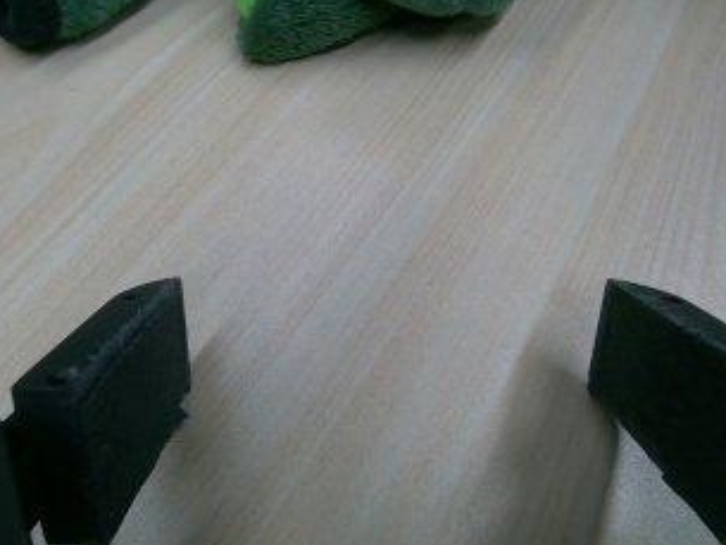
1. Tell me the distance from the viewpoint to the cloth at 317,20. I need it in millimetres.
The cloth at 317,20 sits about 134 millimetres away.
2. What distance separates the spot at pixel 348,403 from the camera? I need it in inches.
The spot at pixel 348,403 sits about 4.0 inches away.
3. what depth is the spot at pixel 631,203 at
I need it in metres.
About 0.126 metres.
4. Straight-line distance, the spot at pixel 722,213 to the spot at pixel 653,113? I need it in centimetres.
3.3 centimetres or so.
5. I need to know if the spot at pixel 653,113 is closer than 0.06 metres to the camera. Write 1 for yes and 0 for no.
0
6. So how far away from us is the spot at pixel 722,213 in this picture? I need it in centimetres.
It's 12.6 centimetres away.
